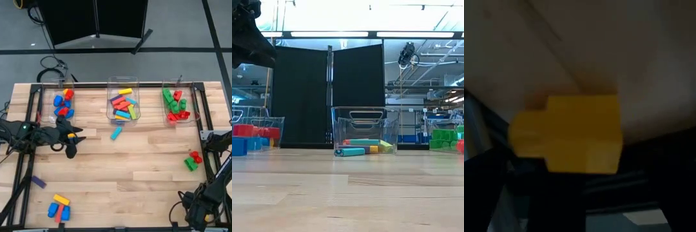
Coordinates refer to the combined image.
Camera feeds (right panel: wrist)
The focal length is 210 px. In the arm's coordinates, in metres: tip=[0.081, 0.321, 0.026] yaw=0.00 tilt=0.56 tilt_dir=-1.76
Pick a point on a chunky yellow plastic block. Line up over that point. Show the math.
Chunky yellow plastic block: pixel (570, 131)
Where the gripper would land: (577, 152)
Gap right in the picture ≈ -0.005 m
Gap up in the picture ≈ 0.013 m
Picture right, in the arm's axes = (cos(yaw), sin(yaw)) = (cos(0.00), sin(0.00)) = (1.000, 0.000)
Picture up, in the arm's axes = (-sin(yaw), cos(yaw)) = (0.000, 1.000)
Move = gap right × picture right + gap up × picture up = -0.005 × (1.000, 0.000) + 0.013 × (0.000, 1.000) = (-0.005, 0.013) m
Goal = tip + move = (0.081, 0.321) + (-0.005, 0.013) = (0.076, 0.334) m
Length of the move = √((-0.005)² + 0.013²) = 0.014 m
Lined up before the move (within 0.02 m)? 0.014 < 0.02, so yes
